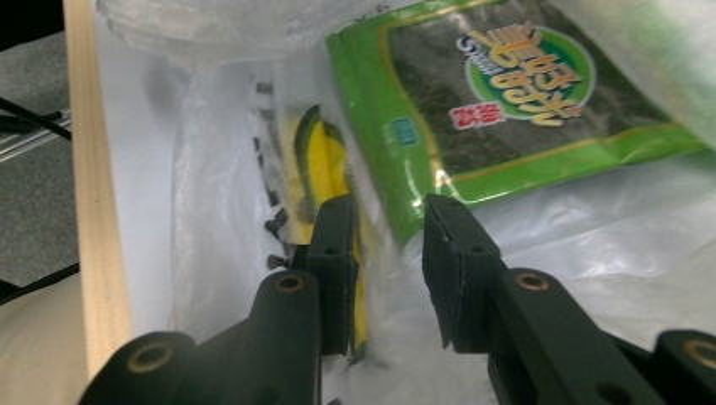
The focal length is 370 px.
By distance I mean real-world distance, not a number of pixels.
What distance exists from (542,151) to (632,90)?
2.46 inches

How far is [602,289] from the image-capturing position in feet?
0.381

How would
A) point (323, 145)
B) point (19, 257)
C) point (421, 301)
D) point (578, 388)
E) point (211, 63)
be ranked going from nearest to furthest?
1. point (578, 388)
2. point (421, 301)
3. point (323, 145)
4. point (211, 63)
5. point (19, 257)

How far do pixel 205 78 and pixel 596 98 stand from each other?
183 millimetres

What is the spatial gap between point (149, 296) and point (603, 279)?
175mm

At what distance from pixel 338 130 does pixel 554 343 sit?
12.1 centimetres

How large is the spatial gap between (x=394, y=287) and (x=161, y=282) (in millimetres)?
106

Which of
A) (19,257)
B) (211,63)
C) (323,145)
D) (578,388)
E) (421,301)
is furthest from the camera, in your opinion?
(19,257)

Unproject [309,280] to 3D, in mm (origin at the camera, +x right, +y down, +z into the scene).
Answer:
(-9, 15, 69)

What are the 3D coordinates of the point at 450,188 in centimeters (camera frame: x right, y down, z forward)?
(2.9, -0.4, 11.7)

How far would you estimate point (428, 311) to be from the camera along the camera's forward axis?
0.371 ft

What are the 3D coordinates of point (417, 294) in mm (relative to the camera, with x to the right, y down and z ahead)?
(19, 29, 115)

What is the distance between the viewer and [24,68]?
1224mm

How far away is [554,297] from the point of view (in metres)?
0.063

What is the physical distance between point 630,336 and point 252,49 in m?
0.196

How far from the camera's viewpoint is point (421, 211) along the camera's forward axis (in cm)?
11.3

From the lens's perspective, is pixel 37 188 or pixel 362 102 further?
pixel 37 188

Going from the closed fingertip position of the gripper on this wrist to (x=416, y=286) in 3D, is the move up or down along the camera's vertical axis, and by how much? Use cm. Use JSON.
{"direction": "down", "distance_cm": 2.0}

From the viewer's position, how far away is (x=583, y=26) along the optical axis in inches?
6.52

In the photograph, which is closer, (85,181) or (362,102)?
(362,102)

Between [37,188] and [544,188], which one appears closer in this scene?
[544,188]

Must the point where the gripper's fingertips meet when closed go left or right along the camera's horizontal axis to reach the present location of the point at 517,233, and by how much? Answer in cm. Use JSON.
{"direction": "right", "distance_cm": 4.7}

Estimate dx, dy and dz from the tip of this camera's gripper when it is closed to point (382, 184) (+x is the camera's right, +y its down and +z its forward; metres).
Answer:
(0.000, -0.013, 0.017)

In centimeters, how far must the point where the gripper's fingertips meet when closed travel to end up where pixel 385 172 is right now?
2.3

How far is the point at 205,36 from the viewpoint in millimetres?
197

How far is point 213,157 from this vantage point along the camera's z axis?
0.567 ft

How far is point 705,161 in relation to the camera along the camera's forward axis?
14.0 centimetres
